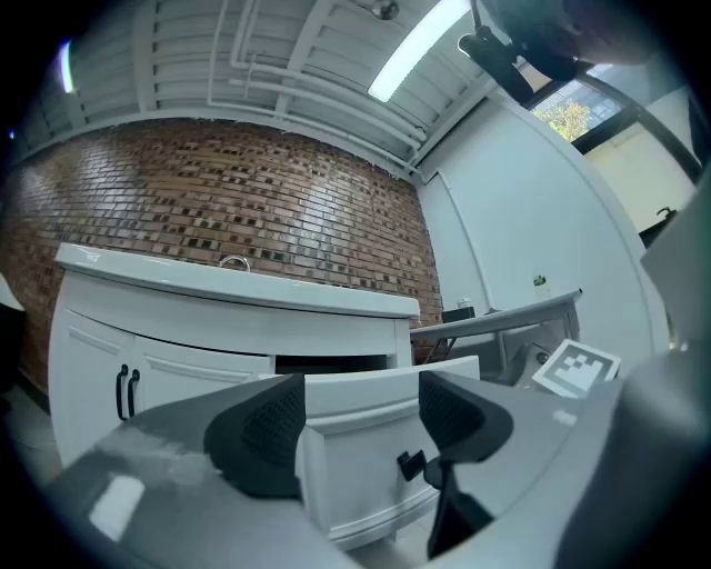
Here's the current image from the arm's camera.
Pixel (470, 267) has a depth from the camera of forty-five inches.
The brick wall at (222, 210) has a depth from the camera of twenty-nine inches.
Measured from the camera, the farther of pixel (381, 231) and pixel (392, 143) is pixel (392, 143).
